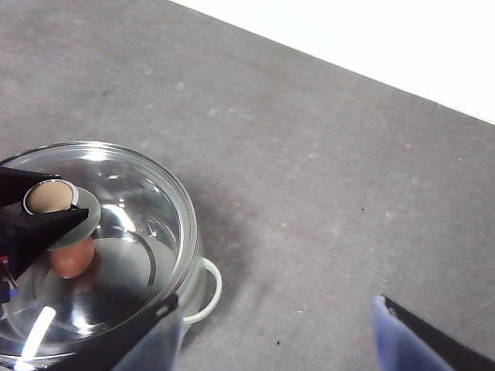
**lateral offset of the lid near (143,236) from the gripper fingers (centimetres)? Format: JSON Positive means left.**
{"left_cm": 16.4}

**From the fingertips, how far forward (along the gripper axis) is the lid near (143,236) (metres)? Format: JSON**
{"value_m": 0.358}

